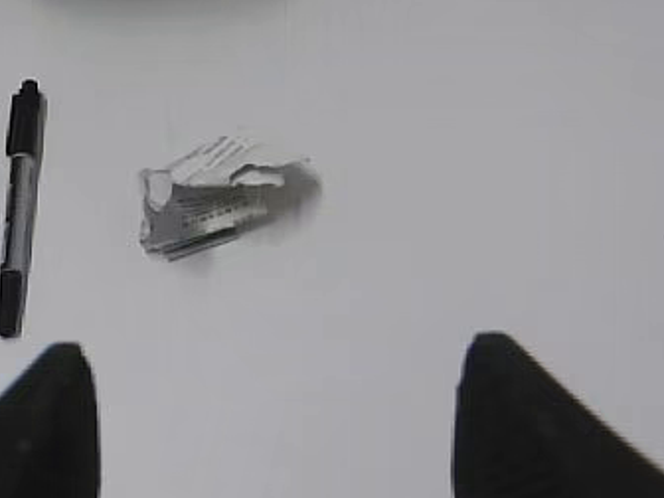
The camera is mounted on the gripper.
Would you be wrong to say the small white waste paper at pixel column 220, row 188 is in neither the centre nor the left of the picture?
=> yes
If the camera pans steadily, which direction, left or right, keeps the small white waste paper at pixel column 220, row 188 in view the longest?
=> left
